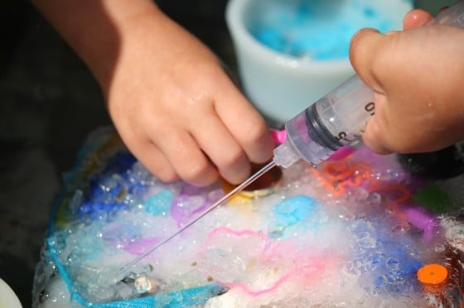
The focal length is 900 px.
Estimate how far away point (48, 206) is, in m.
0.440
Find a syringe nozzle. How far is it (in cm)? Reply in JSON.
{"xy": [286, 155], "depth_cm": 38.6}
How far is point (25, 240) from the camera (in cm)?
42.3
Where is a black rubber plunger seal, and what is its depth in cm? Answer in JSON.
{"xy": [320, 130], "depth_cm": 37.1}
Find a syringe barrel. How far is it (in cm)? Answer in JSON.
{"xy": [331, 121], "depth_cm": 37.0}
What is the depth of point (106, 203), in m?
0.430
